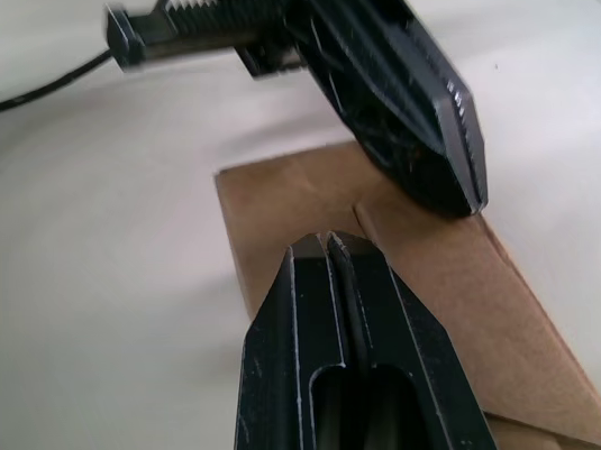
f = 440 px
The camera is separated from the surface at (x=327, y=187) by 4.6 inches.
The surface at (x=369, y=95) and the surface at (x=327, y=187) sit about 1.0 inches from each other.
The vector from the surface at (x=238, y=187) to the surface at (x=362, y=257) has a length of 1.7 inches.
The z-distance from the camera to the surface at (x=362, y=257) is 3.5 inches.
